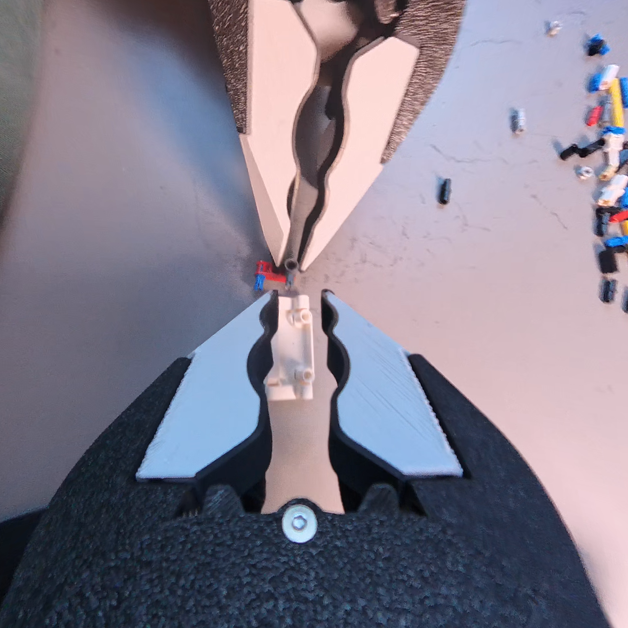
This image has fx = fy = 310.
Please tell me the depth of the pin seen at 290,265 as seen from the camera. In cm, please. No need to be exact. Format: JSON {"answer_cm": 17}
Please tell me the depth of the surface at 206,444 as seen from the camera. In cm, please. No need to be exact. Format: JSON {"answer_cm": 7}
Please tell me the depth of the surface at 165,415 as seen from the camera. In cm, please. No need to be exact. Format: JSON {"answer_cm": 7}
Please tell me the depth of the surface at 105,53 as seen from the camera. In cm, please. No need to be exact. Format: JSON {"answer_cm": 19}
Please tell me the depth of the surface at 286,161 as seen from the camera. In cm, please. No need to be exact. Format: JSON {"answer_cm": 14}
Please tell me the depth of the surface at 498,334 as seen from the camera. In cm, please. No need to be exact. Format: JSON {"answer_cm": 19}
